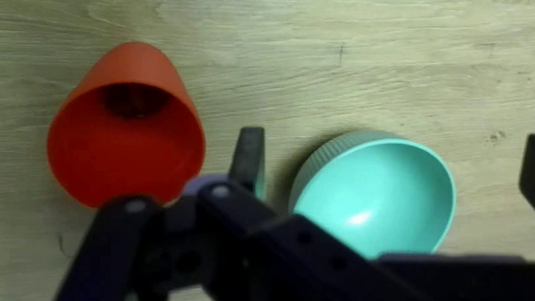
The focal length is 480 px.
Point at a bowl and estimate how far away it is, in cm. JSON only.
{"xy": [382, 195], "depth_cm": 48.4}
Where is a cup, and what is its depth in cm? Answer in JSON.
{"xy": [132, 129], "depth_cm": 35.4}
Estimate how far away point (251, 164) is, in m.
0.131
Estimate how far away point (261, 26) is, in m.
0.405
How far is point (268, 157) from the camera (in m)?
0.451
